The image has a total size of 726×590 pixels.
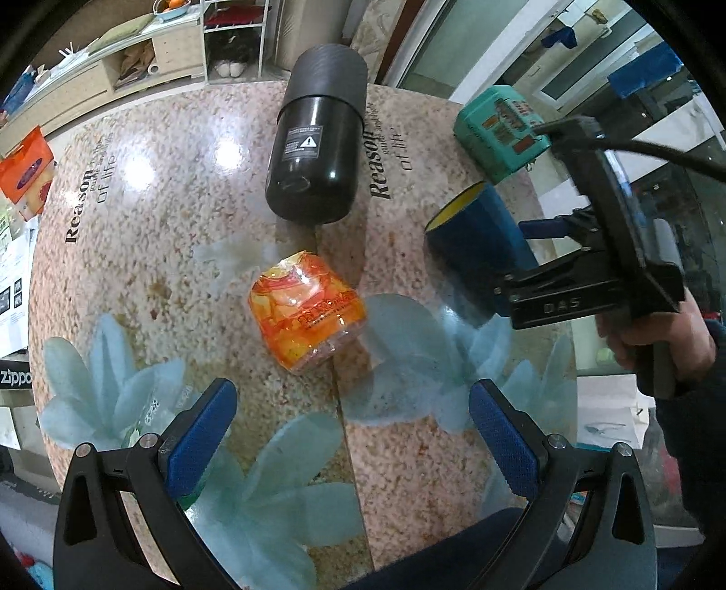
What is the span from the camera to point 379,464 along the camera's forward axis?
0.207m

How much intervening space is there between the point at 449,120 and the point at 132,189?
39.2cm

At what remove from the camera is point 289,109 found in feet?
0.576

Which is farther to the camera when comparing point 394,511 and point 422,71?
point 422,71

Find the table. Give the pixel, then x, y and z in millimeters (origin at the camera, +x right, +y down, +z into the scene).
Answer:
[182,227], at (-149, -63, 197)

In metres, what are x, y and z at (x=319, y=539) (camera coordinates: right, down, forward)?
(-0.033, 0.211, 0.179)

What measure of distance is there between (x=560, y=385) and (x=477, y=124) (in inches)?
13.22

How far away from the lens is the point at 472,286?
0.250 metres

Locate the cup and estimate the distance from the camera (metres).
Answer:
[477, 248], 0.206 metres

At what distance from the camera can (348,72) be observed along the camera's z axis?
0.184 m

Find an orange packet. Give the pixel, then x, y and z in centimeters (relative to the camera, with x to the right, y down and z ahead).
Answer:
(306, 311), at (-2.7, 0.5, 15.0)

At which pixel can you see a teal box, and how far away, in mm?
[497,130], 232 mm

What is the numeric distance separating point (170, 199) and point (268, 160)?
99 millimetres

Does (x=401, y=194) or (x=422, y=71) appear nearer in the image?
(x=401, y=194)

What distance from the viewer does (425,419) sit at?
0.739 feet

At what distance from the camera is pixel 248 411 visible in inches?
7.43

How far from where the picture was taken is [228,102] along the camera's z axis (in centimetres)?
22.8

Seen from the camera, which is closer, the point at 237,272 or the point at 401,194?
the point at 237,272

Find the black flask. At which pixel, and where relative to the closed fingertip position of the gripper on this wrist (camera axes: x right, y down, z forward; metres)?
[318,141], offset (-0.026, -0.143, 0.035)

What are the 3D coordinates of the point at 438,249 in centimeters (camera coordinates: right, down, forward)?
(7.5, -4.8, 24.7)

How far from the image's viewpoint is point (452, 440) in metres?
0.228

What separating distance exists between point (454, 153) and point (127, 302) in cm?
38.0
